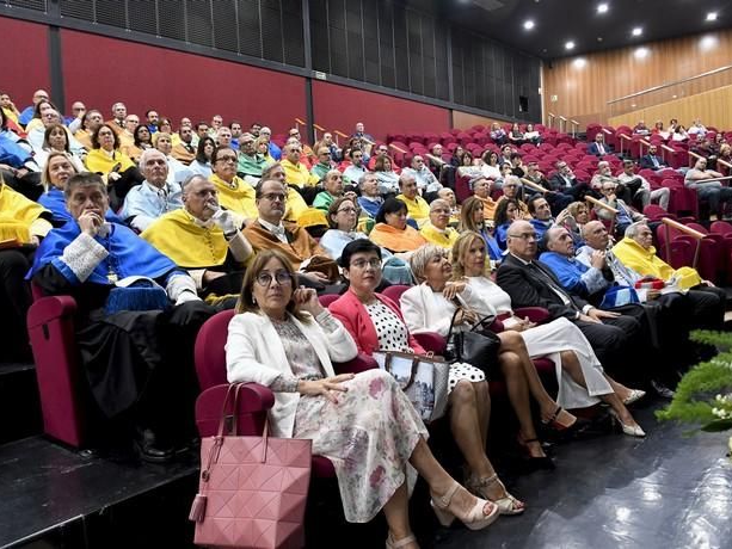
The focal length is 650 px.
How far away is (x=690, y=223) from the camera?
19.7 feet

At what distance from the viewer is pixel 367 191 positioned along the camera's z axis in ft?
16.5

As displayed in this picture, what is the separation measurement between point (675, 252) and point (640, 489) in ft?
11.9

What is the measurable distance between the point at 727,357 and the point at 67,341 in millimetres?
1884

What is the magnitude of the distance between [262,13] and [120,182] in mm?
6928

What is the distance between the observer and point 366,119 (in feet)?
38.4

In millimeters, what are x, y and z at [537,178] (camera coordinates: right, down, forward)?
(2142, -1197, 8119)

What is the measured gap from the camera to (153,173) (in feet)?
11.2

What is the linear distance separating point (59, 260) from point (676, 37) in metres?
17.0

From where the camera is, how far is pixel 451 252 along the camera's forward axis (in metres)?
2.99

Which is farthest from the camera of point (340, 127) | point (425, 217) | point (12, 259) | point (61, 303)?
point (340, 127)

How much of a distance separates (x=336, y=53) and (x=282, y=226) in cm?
876

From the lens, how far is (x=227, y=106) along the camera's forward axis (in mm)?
9474

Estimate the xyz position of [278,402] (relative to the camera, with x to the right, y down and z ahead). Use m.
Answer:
(-0.24, 0.35, 1.80)

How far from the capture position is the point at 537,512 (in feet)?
6.61

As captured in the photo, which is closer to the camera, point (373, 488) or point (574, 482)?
point (373, 488)

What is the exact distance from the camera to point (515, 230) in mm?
3182

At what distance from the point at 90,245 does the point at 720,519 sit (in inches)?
84.6

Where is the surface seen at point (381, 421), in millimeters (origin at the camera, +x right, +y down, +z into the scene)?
(40, 383, 1695)

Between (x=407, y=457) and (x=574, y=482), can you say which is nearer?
(x=407, y=457)

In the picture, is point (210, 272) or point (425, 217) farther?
point (425, 217)

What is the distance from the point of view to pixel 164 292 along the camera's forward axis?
2.30 meters

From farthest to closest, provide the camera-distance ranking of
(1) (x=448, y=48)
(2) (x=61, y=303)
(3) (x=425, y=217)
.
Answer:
1. (1) (x=448, y=48)
2. (3) (x=425, y=217)
3. (2) (x=61, y=303)
